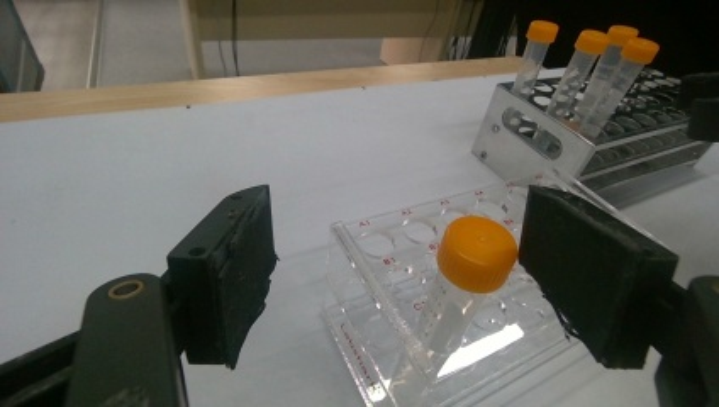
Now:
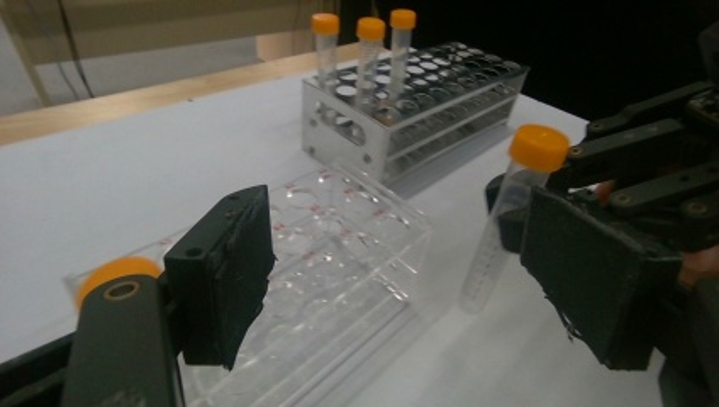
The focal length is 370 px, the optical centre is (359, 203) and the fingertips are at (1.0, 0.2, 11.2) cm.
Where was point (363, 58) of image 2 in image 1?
[573, 71]
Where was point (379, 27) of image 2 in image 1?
[603, 41]
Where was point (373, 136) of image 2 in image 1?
[573, 152]
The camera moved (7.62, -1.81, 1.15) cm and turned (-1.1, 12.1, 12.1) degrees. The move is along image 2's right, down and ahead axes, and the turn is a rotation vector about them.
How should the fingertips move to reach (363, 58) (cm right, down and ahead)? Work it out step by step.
Same point in image 1: (573, 71)
Lens distortion: small
With the camera's turn undone = (573, 71) rotated by (1.1, -12.1, -12.1) degrees = (451, 43)
Disparity in x = 451 − 363 = 88 px
Pixels from centre = 451 − 359 = 92 px
Depth = (focal length × move right − pixels from centre × move ahead) / disparity = (370 × 7.62 − 92 × 1.15) / 88 = (2819.4 − 105.8) / 88 = 2713.6 / 88 = 30.8 cm
Right of the camera = (x − centre x) × depth / focal length = (363 − 359) × 30.8 / 370 = 0.3 cm
Down from the camera = (y − centre y) × depth / focal length = (58 − 203) × 30.8 / 370 = -12.1 cm
From the fingertips = (right, down, depth) − fingertips = (0.3, -12.1, 30.8) − (1.0, 0.2, 11.2) = (-0.7, -12.3, 19.6) cm
Is that point where the fingertips would close? no
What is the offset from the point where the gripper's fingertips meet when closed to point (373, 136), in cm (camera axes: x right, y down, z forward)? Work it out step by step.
Same point in image 1: (573, 152)
Lens distortion: small
With the camera's turn undone = (573, 152) rotated by (1.1, -12.1, -12.1) degrees = (466, 117)
Disparity in x = 466 − 373 = 93 px
Pixels from centre = 466 − 359 = 107 px
Depth = (focal length × move right − pixels from centre × move ahead) / disparity = (370 × 7.62 − 107 × 1.15) / 93 = (2819.4 − 123.05) / 93 = 2696.35 / 93 = 29.0 cm
Right of the camera = (x − centre x) × depth / focal length = (373 − 359) × 29.0 / 370 = 1.1 cm
Down from the camera = (y − centre y) × depth / focal length = (136 − 203) × 29.0 / 370 = -5.3 cm
From the fingertips = (right, down, depth) − fingertips = (1.1, -5.3, 29.0) − (1.0, 0.2, 11.2) = (0.1, -5.5, 17.8) cm
Is that point where the fingertips would close? no
